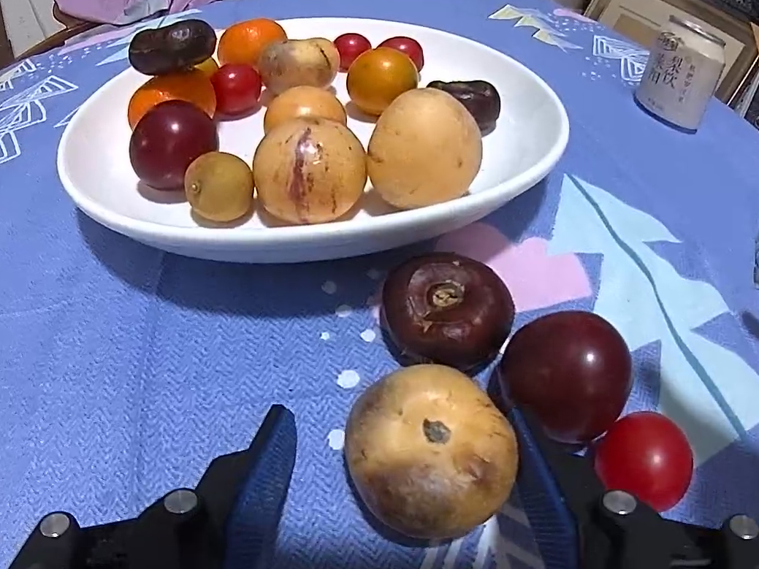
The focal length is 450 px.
Swinging the camera left or right would put the red fruit located at column 643, row 456 closer to the centre of view. Which is it? Answer: Right
Would pushing the red fruit located at column 643, row 456 away from the tan round fruit located at column 432, row 453 send it rightward in this image? Answer: Yes
After a left-right mirror of this image, would the part of the white plate located at column 533, row 131 sit in the left or right half? Answer: Left
